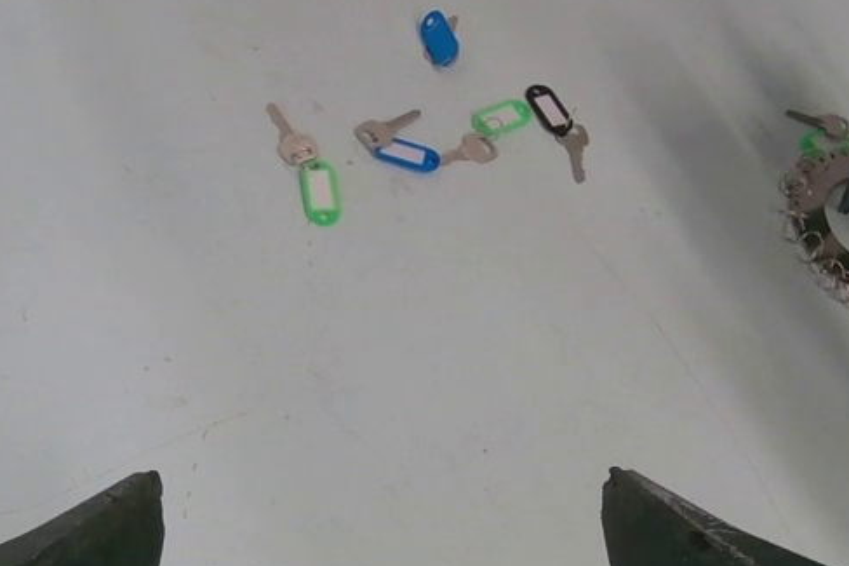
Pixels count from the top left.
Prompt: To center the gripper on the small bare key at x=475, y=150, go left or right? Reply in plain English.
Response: The small bare key at x=475, y=150 is positioned to the gripper's right.

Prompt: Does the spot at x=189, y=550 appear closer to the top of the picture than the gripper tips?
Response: No.

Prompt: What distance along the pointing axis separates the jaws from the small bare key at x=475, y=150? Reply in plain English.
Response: Measured along the approach axis, the fingertips are short of the small bare key at x=475, y=150 by 39.3 cm.

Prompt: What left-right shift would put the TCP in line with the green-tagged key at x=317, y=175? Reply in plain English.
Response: Centering the tool tip on the green-tagged key at x=317, y=175 calls for a sideways translation of 4.7 cm to the left.

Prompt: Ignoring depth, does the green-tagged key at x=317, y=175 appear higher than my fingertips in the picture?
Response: Yes.

